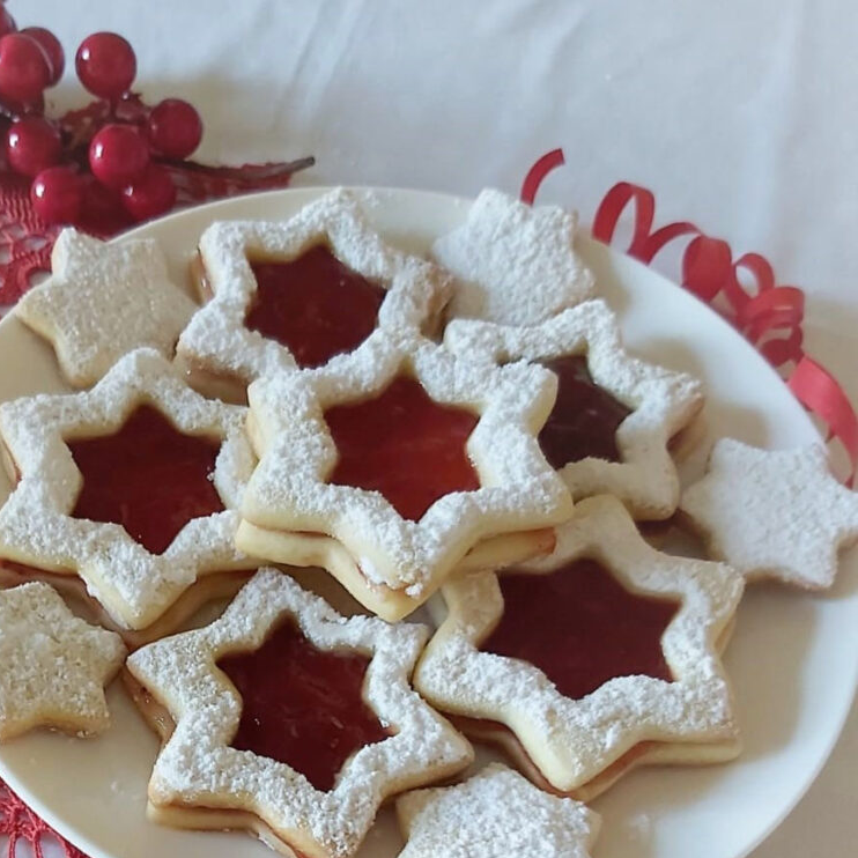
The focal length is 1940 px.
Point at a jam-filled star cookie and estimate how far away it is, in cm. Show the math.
Position in the image: (289, 723)
Edge pixels: (133, 696), (470, 753)
Span in pixels = √((470 − 133)² + (753 − 696)²) = 342 px
Actual span ≈ 7.6 cm
Distance = focal length × actual span / span in pixels = 1940 × 7.6 / 342 = 43.1 cm
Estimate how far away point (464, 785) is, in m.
0.43
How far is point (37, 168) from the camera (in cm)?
54.5
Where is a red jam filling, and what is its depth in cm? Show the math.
Position in the image: (581, 628)
Edge pixels: (505, 613), (659, 642)
Span in pixels = √((659 − 505)² + (642 − 613)²) = 157 px
Actual span ≈ 3.6 cm
Distance = focal length × actual span / span in pixels = 1940 × 3.6 / 157 = 44.5 cm
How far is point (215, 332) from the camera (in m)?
0.48
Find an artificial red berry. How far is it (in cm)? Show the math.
Position in the image: (19, 67)
Edge pixels: (4, 36), (35, 98)
Span in pixels = √((35 − 4)² + (98 − 36)²) = 69 px
Actual span ≈ 1.9 cm
Distance = focal length × actual span / span in pixels = 1940 × 1.9 / 69 = 53.4 cm
